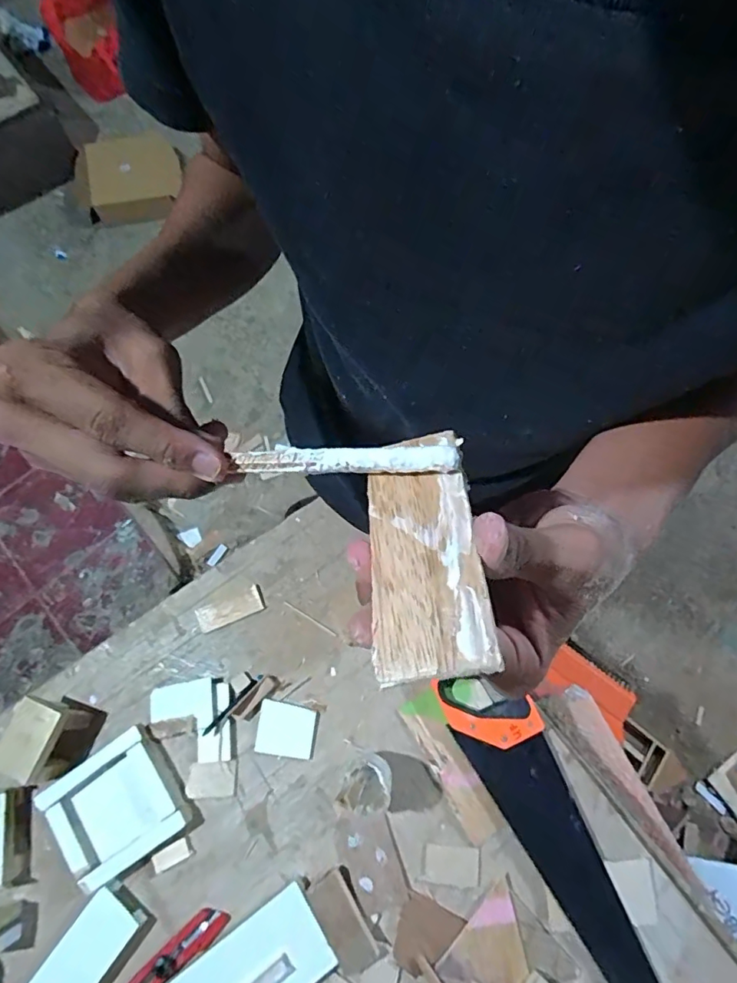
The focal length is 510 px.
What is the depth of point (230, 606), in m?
0.75
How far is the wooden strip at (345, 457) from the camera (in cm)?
20.1
